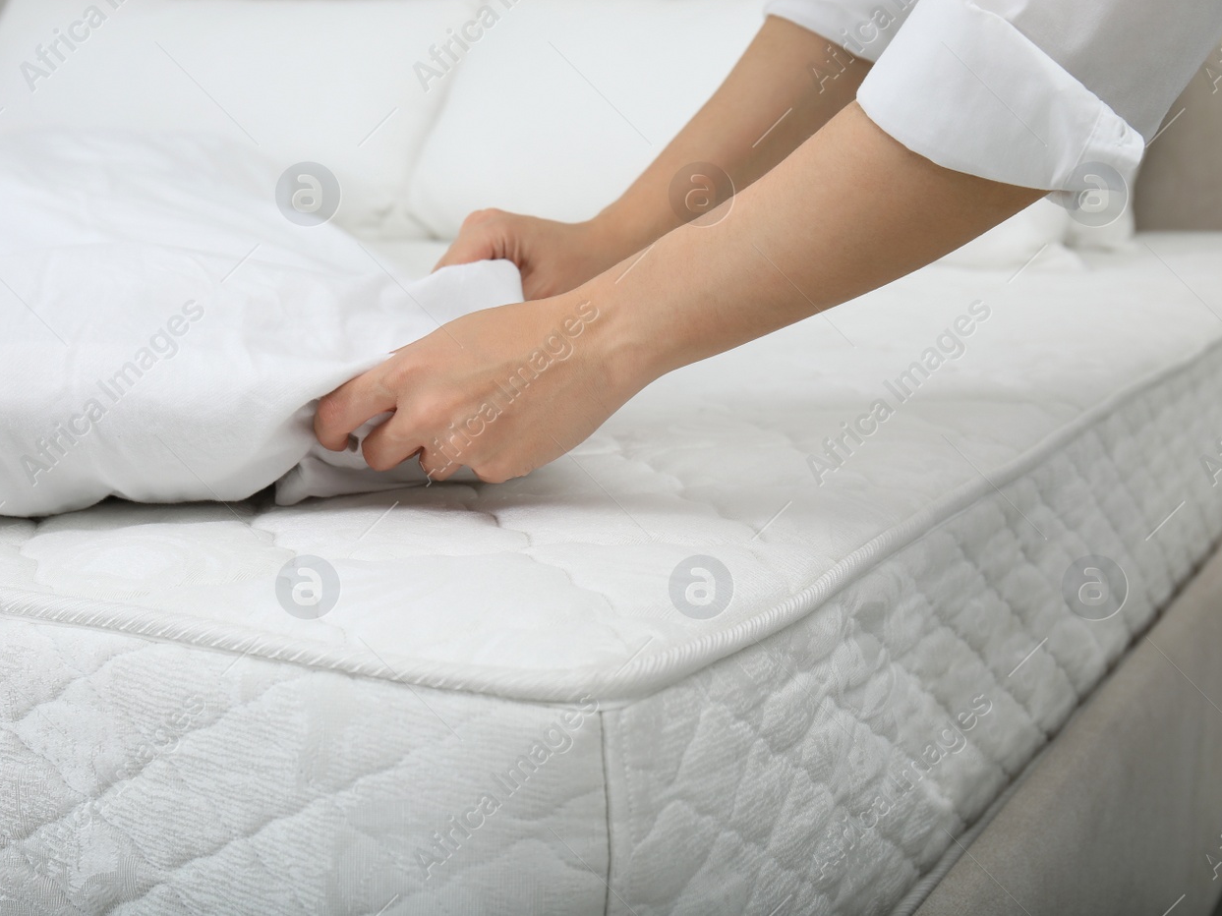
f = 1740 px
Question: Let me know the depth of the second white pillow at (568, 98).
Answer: ~7 feet.

